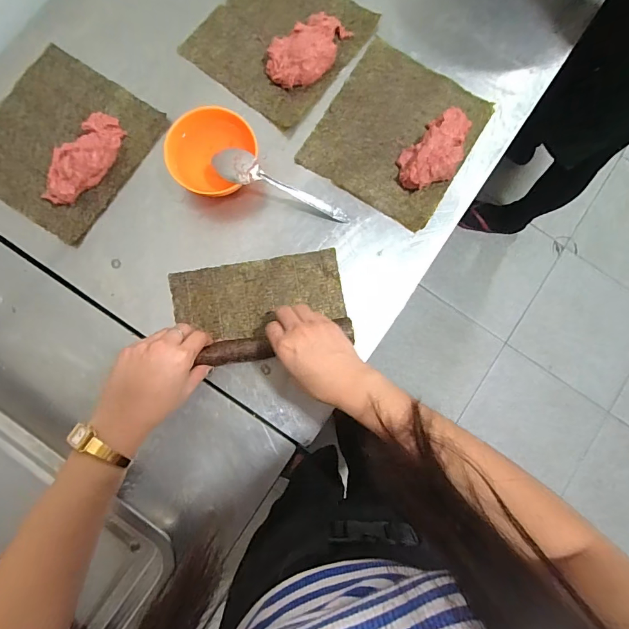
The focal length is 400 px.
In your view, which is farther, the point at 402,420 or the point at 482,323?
the point at 482,323

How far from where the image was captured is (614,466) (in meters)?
1.266

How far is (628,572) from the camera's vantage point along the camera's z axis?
0.844 feet

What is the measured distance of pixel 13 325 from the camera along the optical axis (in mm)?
474

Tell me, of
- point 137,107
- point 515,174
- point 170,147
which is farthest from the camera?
point 515,174

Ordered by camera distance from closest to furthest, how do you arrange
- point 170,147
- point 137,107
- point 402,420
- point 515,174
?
point 402,420 → point 170,147 → point 137,107 → point 515,174

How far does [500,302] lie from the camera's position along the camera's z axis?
4.324ft

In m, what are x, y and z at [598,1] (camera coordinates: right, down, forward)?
(0.386, -0.425, 0.540)

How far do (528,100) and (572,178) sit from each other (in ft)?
2.067

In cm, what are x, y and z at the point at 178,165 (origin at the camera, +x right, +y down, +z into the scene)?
(-15.9, -17.4, 46.5)

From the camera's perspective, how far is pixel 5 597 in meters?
0.269

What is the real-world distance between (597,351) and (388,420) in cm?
130.4

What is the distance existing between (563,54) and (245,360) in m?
0.583

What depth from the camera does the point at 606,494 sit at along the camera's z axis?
4.098 feet

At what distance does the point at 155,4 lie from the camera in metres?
0.537

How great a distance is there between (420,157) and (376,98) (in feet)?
0.374

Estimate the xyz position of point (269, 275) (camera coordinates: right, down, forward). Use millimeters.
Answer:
(-56, -48, 487)

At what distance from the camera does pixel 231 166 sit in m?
0.455

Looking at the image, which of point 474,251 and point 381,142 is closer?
point 381,142

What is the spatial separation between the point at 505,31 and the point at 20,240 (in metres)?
0.694

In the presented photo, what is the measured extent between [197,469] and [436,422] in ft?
0.927

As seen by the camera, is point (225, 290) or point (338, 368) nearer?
point (338, 368)

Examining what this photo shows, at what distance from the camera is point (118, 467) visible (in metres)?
0.341
